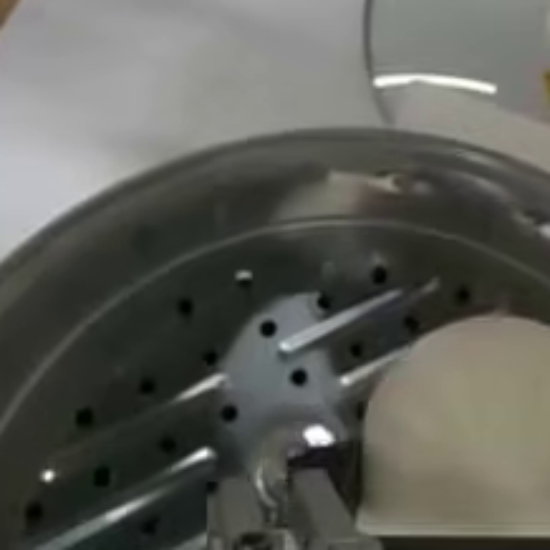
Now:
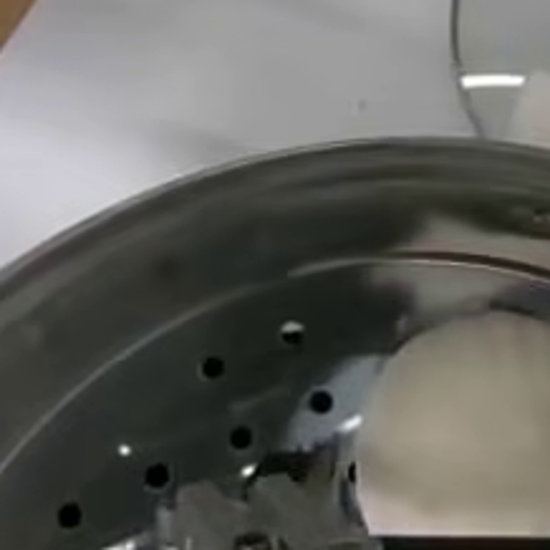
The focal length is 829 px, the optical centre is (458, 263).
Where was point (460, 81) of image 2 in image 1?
[372, 81]
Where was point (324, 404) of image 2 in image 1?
[270, 330]
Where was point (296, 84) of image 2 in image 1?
[234, 90]
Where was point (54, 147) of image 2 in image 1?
[28, 150]
